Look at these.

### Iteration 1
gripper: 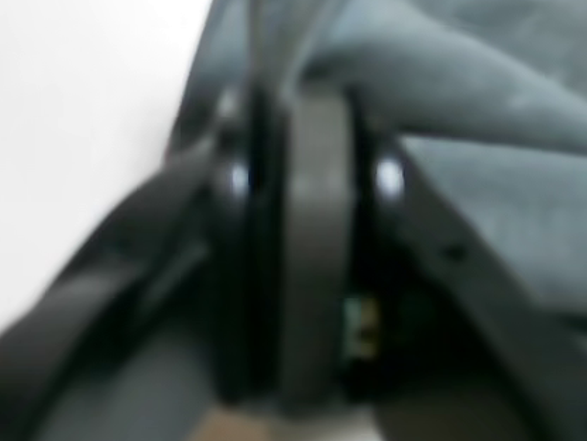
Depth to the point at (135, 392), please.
8 centimeters
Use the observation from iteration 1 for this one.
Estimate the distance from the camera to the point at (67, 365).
7 centimeters
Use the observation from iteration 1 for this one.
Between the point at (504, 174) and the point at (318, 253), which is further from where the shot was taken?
The point at (504, 174)

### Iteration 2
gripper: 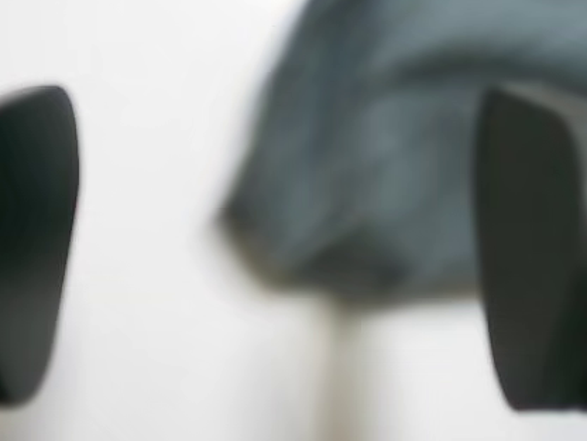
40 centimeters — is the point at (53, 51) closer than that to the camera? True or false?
True

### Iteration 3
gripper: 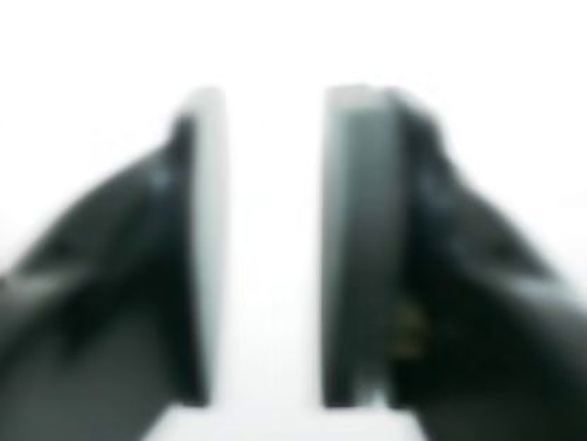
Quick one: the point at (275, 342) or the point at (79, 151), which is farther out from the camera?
The point at (79, 151)
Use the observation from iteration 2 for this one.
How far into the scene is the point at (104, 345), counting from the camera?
19 centimeters
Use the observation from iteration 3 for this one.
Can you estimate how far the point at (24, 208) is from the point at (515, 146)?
31 centimeters
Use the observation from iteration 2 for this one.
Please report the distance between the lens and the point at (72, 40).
19 centimeters
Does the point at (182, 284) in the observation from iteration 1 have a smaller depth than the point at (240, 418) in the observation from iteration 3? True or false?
True
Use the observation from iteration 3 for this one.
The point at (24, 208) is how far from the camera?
44 centimeters
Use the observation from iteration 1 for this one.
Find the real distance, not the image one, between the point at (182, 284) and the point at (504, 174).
8 centimeters
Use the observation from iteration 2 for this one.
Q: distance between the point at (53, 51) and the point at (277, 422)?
11 centimeters
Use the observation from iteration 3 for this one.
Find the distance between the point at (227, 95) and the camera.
33 centimeters
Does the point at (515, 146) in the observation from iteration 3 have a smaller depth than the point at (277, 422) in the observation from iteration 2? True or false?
False
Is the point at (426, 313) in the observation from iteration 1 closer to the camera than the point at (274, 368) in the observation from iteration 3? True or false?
True
